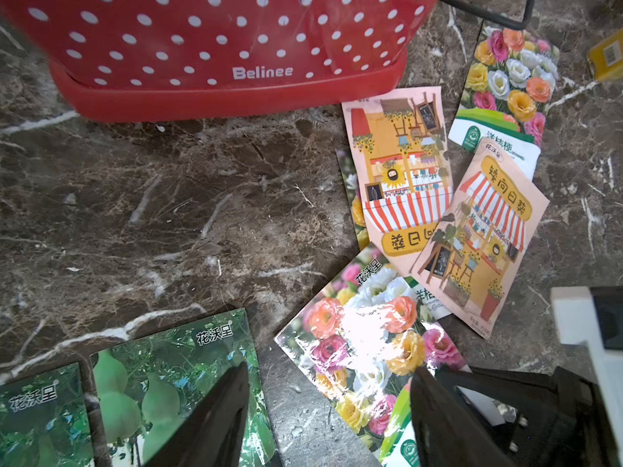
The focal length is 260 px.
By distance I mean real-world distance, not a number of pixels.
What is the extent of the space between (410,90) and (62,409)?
37.9cm

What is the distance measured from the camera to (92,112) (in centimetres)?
19.7

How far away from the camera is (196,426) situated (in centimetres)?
6.9

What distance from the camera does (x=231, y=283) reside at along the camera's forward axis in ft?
0.737

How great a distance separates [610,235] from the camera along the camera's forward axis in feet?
0.988

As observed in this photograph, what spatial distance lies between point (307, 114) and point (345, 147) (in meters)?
0.046

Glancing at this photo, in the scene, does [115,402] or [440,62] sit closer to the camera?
[115,402]

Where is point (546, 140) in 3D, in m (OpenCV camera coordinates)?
(0.284, -0.106, 0.299)

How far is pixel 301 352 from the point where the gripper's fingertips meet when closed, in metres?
0.135

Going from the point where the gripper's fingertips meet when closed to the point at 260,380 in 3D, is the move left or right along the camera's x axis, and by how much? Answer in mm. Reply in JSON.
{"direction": "left", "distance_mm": 46}

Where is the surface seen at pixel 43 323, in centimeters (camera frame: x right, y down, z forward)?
(-19.3, 6.1, 20.1)

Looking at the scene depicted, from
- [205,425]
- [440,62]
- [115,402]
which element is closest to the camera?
[205,425]

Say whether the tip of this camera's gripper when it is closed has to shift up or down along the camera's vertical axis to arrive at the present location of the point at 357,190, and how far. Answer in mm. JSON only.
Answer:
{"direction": "up", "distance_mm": 88}

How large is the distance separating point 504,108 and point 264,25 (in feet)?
0.945

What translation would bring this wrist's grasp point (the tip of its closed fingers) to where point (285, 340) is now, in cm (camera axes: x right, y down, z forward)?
(-2.7, 3.4, 12.7)

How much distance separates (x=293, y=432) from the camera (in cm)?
22.2

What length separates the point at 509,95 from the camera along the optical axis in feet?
0.967

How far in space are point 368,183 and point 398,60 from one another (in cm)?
10.4

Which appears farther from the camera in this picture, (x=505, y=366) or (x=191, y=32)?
(x=505, y=366)

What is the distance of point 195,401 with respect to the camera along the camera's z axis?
209 millimetres

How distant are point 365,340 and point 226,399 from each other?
16.8cm

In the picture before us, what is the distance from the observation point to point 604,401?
0.145 metres

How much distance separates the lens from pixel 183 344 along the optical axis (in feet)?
0.693

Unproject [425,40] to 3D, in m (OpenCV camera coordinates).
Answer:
(0.127, -0.201, 0.282)

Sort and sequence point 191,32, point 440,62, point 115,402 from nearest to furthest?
point 191,32, point 115,402, point 440,62

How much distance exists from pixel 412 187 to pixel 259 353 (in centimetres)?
20.0

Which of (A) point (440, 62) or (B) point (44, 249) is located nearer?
(B) point (44, 249)
